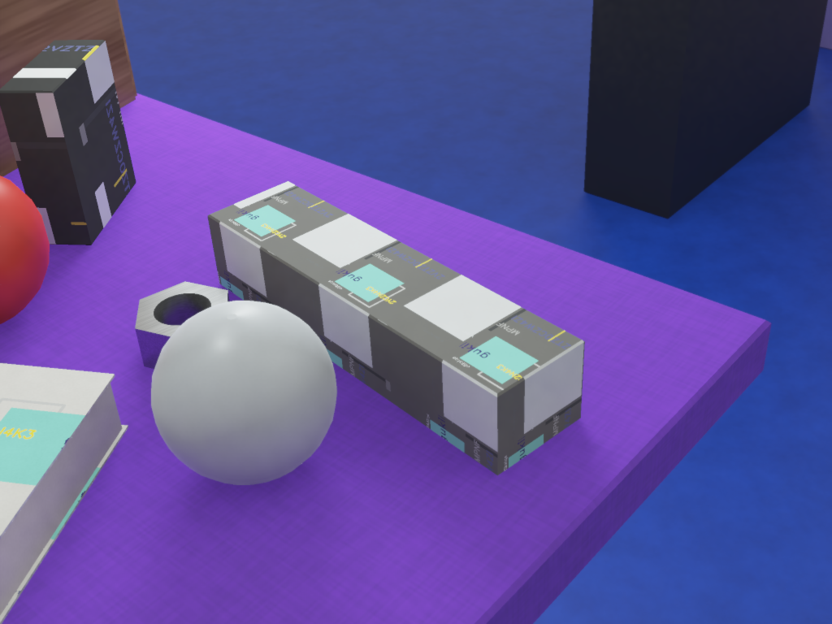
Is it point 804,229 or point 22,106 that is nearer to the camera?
point 22,106

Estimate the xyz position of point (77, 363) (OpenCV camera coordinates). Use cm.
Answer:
(-14.8, 2.2, 46.2)

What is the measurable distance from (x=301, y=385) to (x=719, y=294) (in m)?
1.499

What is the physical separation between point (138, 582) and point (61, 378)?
0.094 meters

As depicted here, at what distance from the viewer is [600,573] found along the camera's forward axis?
128.0 cm

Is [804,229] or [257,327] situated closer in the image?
[257,327]

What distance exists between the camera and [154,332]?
1.453ft

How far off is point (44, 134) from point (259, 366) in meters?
0.226

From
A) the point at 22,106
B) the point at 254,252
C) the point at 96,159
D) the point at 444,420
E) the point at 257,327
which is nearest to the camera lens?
the point at 257,327

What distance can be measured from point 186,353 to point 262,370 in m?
0.028

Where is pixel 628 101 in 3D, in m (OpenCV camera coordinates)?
(0.382, -0.377, 1.903)

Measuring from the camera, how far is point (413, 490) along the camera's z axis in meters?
0.388

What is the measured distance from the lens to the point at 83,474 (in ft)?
1.294

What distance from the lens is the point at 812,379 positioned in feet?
5.131

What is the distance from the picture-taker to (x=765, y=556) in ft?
4.231

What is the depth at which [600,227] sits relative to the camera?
195.6 centimetres

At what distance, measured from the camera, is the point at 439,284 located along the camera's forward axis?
0.430 meters
